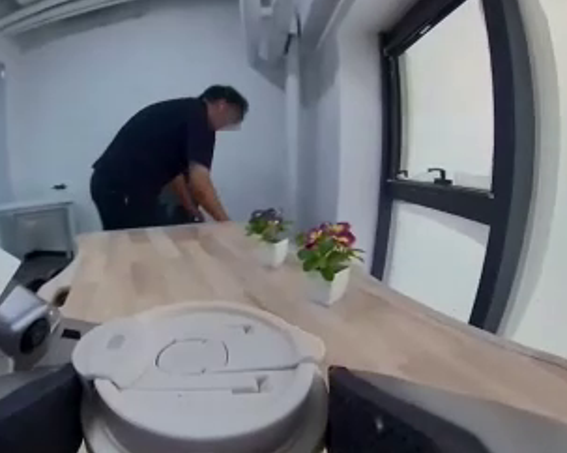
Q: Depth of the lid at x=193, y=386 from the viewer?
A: around 7.2 cm
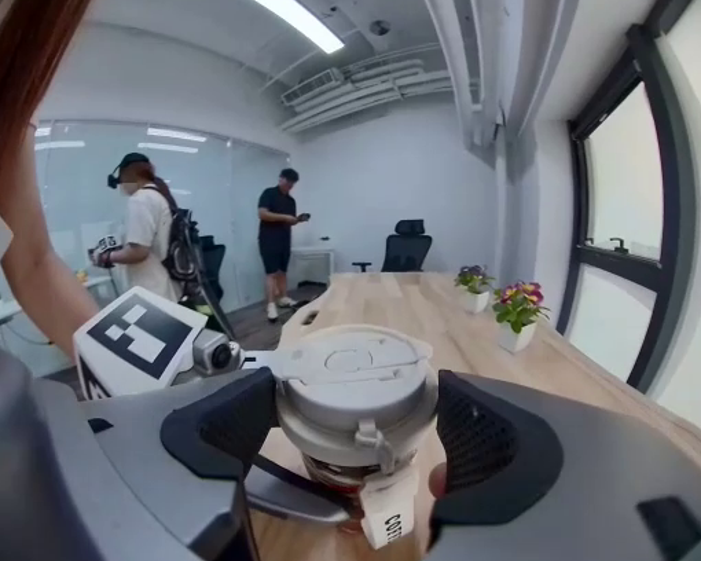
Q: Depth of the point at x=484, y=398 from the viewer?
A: around 5.9 cm
